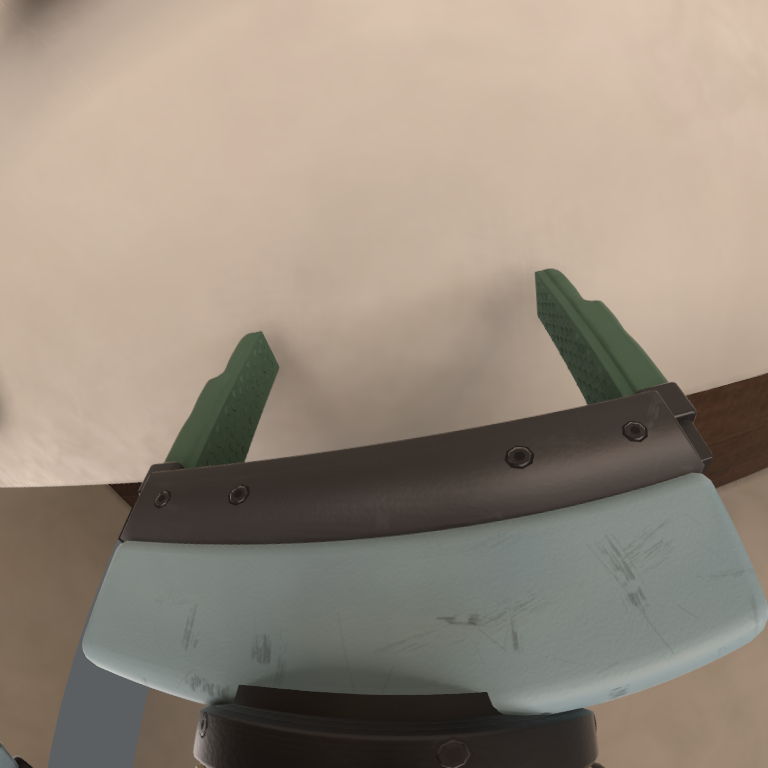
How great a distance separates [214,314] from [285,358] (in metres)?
0.04

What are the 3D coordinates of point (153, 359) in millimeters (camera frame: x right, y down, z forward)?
(-131, -14, 193)

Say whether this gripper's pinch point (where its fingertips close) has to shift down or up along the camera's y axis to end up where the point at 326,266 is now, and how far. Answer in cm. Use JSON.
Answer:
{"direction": "up", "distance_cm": 2.5}

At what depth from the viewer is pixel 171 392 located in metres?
0.21

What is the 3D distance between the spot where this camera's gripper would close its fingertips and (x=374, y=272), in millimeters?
27

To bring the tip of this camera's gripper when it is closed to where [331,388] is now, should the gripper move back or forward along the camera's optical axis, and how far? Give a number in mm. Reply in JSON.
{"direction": "forward", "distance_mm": 52}

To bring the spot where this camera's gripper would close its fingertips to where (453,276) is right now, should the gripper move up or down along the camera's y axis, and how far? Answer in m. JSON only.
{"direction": "up", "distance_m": 0.021}

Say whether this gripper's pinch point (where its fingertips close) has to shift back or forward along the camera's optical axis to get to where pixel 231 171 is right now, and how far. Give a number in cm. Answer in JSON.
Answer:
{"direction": "back", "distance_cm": 1.8}

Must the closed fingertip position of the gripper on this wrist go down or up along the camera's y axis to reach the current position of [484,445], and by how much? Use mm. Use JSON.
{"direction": "down", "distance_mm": 35}

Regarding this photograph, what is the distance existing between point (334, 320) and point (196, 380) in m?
0.09

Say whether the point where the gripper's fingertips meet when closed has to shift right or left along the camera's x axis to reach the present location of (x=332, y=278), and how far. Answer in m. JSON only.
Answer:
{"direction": "left", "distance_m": 0.028}

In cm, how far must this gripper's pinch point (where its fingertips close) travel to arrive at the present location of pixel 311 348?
5.5

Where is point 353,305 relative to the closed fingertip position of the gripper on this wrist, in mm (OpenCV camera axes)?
(-19, -10, 21)

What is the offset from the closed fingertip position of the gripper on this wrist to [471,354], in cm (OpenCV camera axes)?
(3.7, 1.1, 3.6)

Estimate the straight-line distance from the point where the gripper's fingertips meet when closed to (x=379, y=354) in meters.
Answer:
0.04

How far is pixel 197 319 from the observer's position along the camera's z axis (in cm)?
17.7

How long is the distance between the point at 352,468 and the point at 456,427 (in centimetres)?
15.9

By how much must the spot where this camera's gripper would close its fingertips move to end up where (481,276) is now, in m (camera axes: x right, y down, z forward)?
(0.037, -0.022, 0.010)

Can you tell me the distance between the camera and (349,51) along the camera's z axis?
0.340ft

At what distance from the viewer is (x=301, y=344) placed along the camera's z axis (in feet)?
0.61
